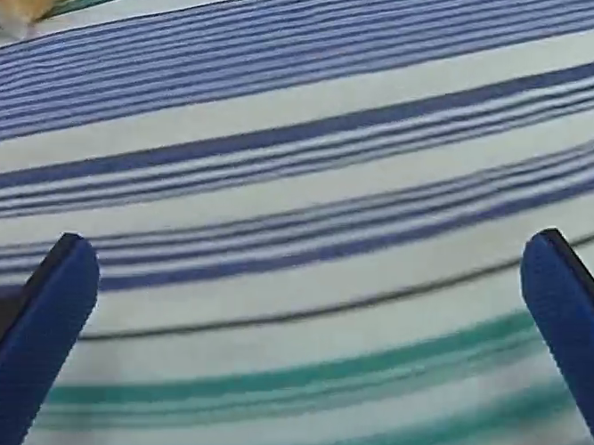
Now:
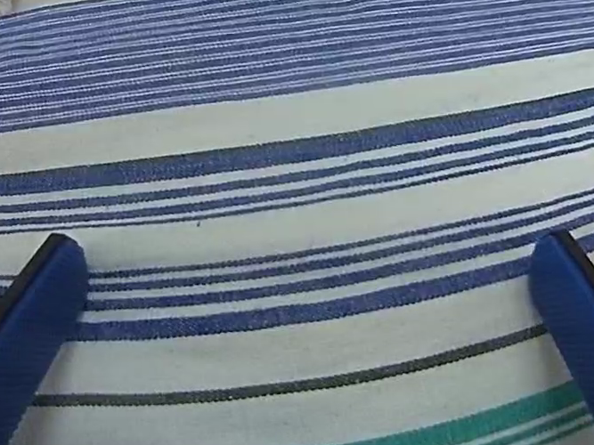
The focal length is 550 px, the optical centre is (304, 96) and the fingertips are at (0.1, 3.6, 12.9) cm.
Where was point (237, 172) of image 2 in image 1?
[211, 158]
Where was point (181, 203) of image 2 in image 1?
[165, 183]
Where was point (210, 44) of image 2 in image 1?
[192, 57]
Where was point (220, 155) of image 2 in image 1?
[198, 145]
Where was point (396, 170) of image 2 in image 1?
[338, 152]
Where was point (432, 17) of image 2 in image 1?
[380, 23]
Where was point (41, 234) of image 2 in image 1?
[56, 221]
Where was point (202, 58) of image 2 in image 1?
[185, 68]
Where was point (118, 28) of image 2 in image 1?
[117, 48]
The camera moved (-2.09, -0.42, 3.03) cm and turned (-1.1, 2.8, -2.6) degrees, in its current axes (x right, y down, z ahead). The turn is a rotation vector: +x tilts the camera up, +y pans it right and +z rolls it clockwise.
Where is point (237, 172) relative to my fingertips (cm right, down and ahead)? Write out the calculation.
In image 1: (211, 158)
Lens distortion: small
Corrected for the turn = (211, 158) rotated by (1.1, -2.8, 2.6) degrees = (181, 143)
Shift in x = 181 - 237 = -56 px
Pixels from centre = 181 - 304 = -123 px
Depth = (focal length × move right - pixels from centre × move ahead) / shift = (550 × (-2.09) - (-123) × 3.03) / (-56) = (-1149.5 - (-372.69)) / (-56) = -776.81 / (-56) = 13.9 cm
Right of the camera = (x - centre x) × depth / focal length = (237 - 304) × 13.9 / 550 = -1.7 cm
Down from the camera = (y - centre y) × depth / focal length = (172 - 96) × 13.9 / 550 = 1.9 cm
Offset = (right, down, depth) - fingertips = (-1.7, 1.9, 13.9) - (0.1, 3.6, 12.9) = (-1.8, -1.7, 1.0) cm
Would closing now pinch that exact spot? maybe
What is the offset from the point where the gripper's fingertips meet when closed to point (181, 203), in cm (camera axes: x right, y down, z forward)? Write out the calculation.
In image 1: (165, 183)
Lens distortion: small
Corrected for the turn = (165, 183) rotated by (1.1, -2.8, 2.6) degrees = (133, 166)
Shift in x = 133 - 181 = -48 px
Pixels from centre = 133 - 304 = -171 px
Depth = (focal length × move right - pixels from centre × move ahead) / shift = (550 × (-2.09) - (-171) × 3.03) / (-48) = (-1149.5 - (-518.13)) / (-48) = -631.37 / (-48) = 13.2 cm
Right of the camera ≈ -3.1 cm
Down from the camera ≈ 2.6 cm
Offset = (right, down, depth) - fingertips = (-3.1, 2.6, 13.2) - (0.1, 3.6, 12.9) = (-3.2, -1.0, 0.3) cm
Would closing now pinch that exact spot? maybe
